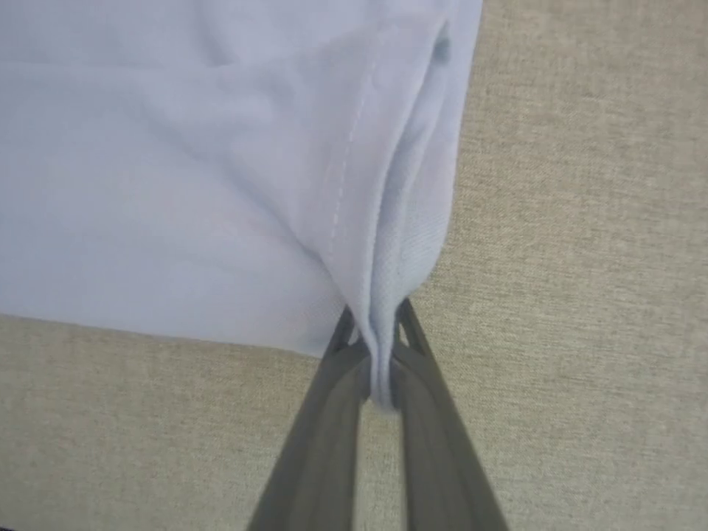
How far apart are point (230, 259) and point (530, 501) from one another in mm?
152

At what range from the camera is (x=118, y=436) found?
6.00 inches

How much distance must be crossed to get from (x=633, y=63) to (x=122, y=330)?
220 millimetres

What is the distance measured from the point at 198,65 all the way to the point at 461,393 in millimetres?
155

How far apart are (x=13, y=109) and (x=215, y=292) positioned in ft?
0.340

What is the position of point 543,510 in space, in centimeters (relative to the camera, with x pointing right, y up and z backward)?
(7.7, -10.0, -14.3)

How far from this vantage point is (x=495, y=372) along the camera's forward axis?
13.6cm

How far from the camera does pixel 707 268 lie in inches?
5.05

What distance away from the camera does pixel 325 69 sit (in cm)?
12.1

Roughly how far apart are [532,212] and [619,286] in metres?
0.043

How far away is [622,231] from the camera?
0.423 feet

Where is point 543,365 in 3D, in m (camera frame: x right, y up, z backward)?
(0.072, -0.038, -0.135)

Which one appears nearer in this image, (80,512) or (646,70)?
(646,70)

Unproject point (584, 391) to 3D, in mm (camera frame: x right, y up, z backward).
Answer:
(88, -48, -135)

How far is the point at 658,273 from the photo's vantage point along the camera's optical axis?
12.9cm

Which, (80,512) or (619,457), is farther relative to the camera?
(80,512)

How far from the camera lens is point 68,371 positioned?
5.89 inches

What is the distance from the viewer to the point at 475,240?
0.132m

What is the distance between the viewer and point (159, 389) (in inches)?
5.84

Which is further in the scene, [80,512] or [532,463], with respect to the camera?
[80,512]

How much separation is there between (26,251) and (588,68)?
8.69 inches
